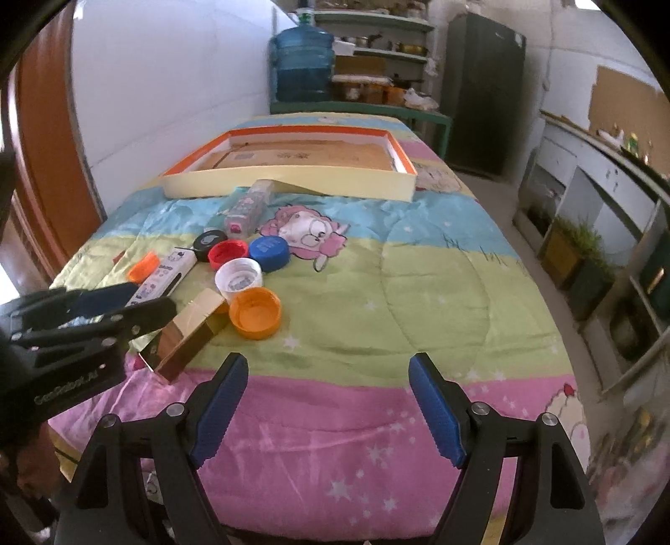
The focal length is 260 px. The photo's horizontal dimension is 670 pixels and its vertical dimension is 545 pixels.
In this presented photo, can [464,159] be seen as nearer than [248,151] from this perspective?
No

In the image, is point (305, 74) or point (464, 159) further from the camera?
point (464, 159)

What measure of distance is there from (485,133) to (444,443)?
236.2cm

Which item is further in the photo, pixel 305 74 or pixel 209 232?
pixel 305 74

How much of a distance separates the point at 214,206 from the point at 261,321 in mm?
170

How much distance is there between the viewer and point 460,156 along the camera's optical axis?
5.785ft

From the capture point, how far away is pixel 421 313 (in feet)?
0.51

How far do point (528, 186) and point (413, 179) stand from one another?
1.46 m

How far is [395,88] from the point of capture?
0.89 metres

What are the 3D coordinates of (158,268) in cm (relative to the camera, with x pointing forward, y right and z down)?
(16.7, -13.3, -1.4)

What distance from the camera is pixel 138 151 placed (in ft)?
0.97

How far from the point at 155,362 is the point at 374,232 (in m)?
0.19

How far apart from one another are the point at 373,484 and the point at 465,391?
69 mm

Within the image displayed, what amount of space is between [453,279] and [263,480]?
17.8cm

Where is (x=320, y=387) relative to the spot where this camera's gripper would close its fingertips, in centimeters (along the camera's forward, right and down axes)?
(-0.6, -0.6, 1.3)

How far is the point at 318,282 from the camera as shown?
0.17 meters

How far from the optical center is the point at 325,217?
0.23 metres

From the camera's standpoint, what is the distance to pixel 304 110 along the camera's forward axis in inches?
36.60

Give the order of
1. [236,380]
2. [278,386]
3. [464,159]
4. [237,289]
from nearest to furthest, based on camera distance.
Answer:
1. [236,380]
2. [278,386]
3. [237,289]
4. [464,159]

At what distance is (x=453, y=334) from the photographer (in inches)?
5.75

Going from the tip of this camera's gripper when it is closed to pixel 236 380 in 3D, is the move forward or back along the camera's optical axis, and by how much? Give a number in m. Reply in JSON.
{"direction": "back", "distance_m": 0.031}

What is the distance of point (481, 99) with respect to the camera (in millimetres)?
1362

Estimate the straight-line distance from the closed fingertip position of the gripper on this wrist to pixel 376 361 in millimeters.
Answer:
24

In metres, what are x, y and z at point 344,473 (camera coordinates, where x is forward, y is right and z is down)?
(0.093, 0.006, 0.082)

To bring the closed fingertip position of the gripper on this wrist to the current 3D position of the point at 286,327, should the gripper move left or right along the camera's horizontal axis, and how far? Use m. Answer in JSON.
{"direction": "left", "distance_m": 0.027}

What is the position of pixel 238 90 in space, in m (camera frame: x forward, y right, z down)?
(0.590, -0.285, -0.606)

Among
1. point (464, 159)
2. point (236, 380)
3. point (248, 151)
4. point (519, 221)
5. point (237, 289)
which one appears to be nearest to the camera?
point (236, 380)
